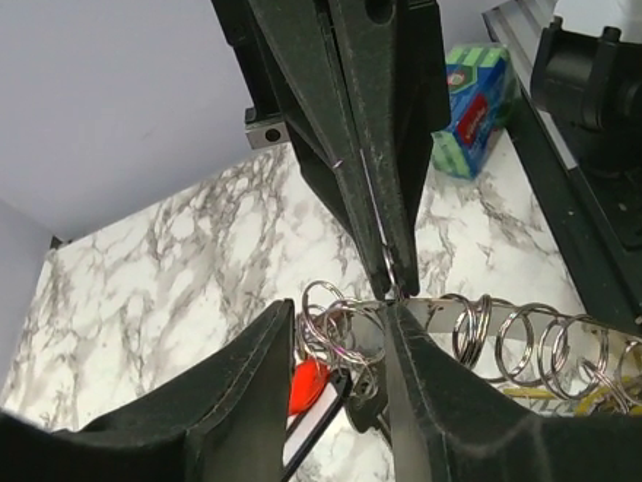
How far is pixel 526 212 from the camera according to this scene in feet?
1.74

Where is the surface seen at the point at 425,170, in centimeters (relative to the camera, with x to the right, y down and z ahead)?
(3.7, -2.5, 20.0)

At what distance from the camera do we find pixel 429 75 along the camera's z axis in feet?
0.67

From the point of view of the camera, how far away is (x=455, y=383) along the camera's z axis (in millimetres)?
90

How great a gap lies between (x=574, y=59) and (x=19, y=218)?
32.80 inches

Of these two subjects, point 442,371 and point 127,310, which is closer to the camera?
point 442,371

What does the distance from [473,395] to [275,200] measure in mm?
648

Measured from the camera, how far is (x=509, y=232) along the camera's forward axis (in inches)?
20.71

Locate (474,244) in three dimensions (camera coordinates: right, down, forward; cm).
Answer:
(14.8, 0.4, 53.8)

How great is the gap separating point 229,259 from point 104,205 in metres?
0.33

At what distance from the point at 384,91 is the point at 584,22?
322 mm

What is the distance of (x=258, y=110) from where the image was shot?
0.743 feet

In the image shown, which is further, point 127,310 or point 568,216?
point 127,310

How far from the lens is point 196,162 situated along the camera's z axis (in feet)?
2.84

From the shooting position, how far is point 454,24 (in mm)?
729

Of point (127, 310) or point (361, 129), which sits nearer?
point (361, 129)

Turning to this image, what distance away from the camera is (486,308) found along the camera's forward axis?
15.2 cm
